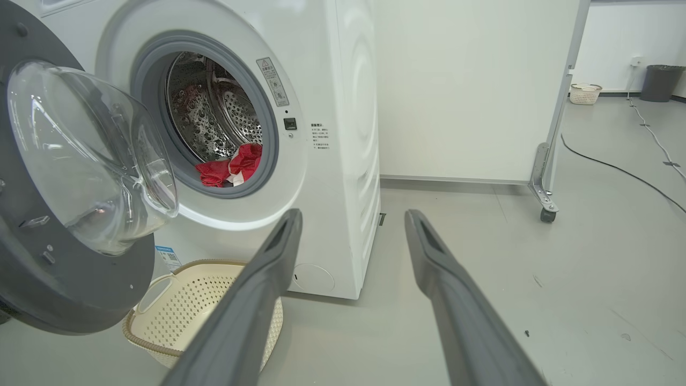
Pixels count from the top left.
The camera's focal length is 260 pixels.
### Using depth, how far is the perforated steel drum at pixel (235, 117) from the surface at (507, 112)?
89.1 cm.

### For this image, is the surface at (425, 250) less than 5.6 cm away from the camera? Return a boolean.
False

### What's the depth of the perforated steel drum at pixel (235, 117) in this frame?
81.0 cm.

### how far away is the surface at (102, 315) from the surface at (378, 282)
57.5 cm.

### Give me the depth of the surface at (507, 112).
89.2 cm.

### which of the surface at (378, 282) and the surface at (341, 88) does the camera see from farther away
The surface at (378, 282).

